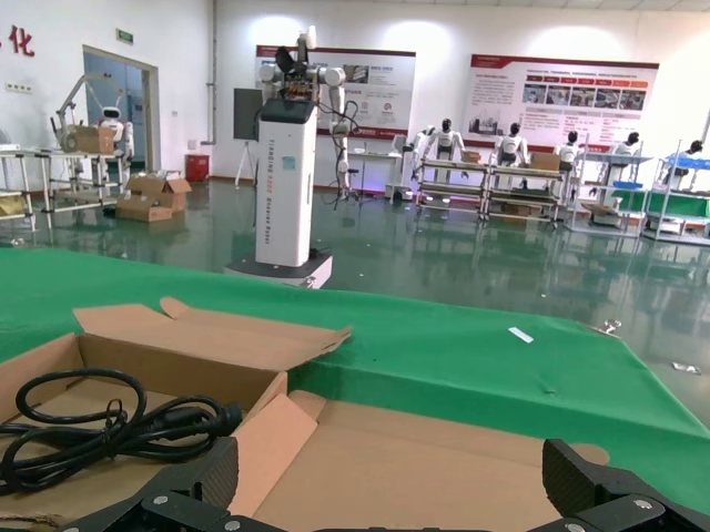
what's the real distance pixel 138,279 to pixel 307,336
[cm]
About 38 cm, straight-line.

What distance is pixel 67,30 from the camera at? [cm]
I'd estimate 471 cm.

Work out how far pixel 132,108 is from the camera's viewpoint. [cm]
Close to 573 cm.

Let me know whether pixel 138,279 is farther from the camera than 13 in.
Yep.

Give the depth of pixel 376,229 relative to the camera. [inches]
Approximately 191 in.

